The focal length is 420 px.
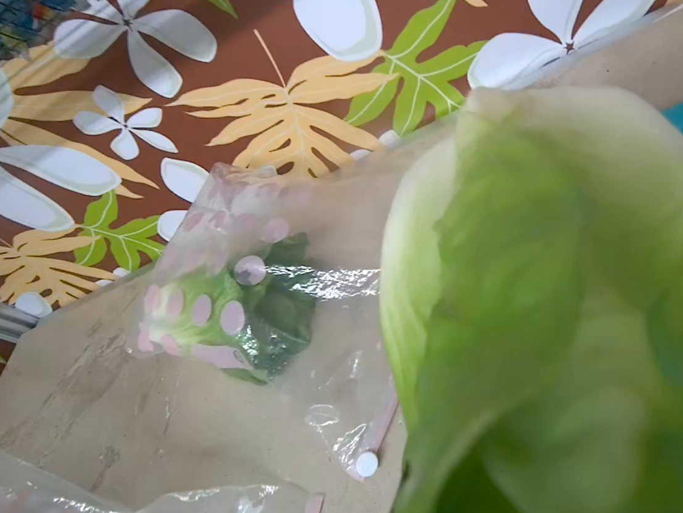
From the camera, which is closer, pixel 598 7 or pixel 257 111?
pixel 598 7

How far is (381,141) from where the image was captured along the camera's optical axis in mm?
536

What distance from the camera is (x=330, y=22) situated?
0.429 meters

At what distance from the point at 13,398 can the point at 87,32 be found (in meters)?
0.531

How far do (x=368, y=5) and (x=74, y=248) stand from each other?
57.0 cm

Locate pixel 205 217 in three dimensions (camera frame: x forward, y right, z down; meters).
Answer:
(0.471, -0.132, -0.038)

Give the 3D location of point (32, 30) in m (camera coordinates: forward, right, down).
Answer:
(0.311, -0.188, -0.134)

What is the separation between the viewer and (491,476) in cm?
6.7

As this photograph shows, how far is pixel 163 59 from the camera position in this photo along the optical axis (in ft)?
1.580

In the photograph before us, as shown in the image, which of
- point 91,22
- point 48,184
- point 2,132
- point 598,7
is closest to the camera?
point 598,7

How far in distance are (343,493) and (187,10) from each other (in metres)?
0.428

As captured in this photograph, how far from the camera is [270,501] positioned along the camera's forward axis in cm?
37.1

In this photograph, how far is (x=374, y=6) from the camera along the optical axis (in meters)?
0.412

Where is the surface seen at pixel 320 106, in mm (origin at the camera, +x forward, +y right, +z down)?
(506, -20, -166)

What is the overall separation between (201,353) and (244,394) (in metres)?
0.065

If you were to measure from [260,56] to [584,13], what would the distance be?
347mm

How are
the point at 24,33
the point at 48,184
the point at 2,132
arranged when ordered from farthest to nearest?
the point at 48,184
the point at 2,132
the point at 24,33

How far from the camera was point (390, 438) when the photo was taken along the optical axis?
12.86 inches

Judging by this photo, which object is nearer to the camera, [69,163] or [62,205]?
[69,163]

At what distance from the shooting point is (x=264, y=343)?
0.363m

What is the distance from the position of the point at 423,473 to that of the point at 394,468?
0.875 feet

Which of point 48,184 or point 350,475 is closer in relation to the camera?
point 350,475

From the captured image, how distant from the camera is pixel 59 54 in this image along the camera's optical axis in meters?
0.487
